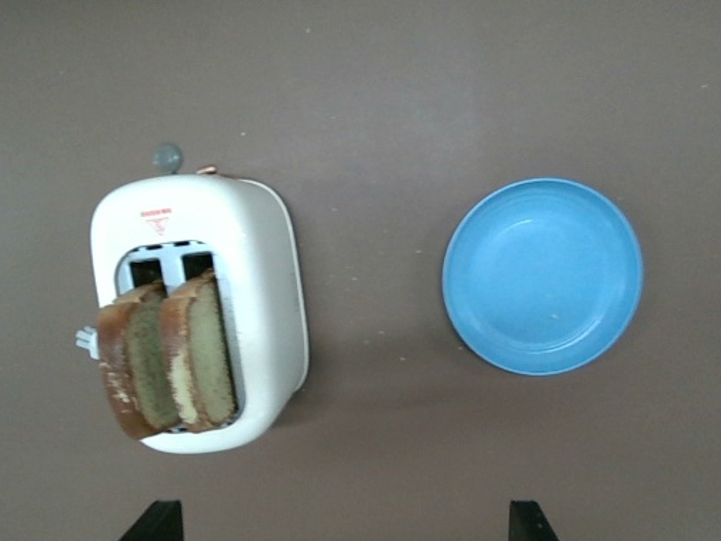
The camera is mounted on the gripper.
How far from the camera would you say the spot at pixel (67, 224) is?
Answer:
0.602m
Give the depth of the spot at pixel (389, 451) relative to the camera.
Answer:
0.602m
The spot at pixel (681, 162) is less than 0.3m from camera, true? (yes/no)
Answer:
no
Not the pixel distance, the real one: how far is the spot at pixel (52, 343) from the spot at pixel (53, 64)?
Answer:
0.293m
